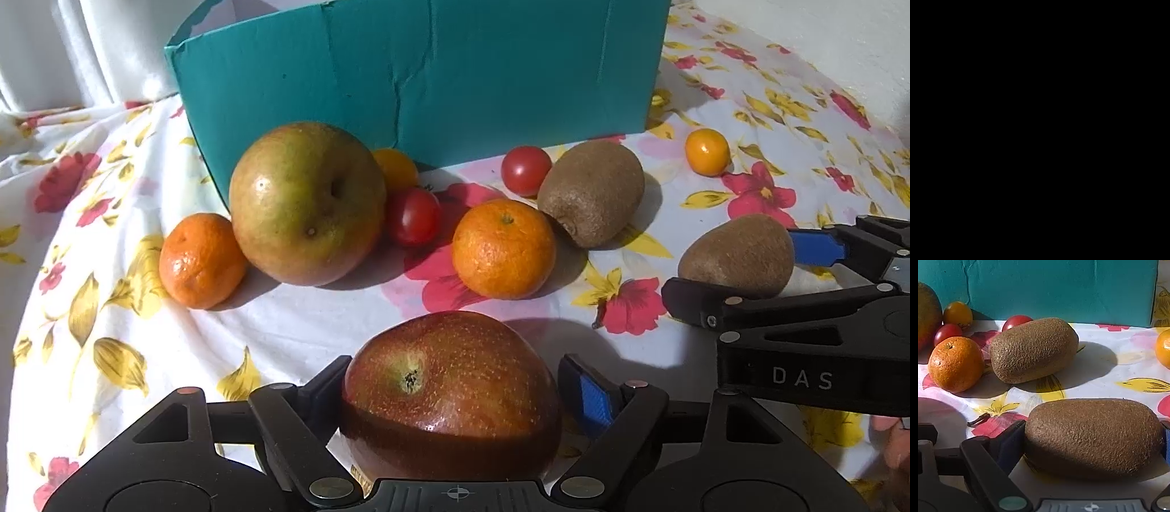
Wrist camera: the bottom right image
Question: how far is it point [1085, 291] to the box at [1031, 266]
Answer: Looks like 5.4 cm.

Question: how far point [1017, 339] from point [1015, 418]
Answer: Somewhere around 5.4 cm.

Question: Depth check: which is nearer the camera, point [1015, 418] or the box at [1031, 266]?
Answer: Point [1015, 418] is closer.

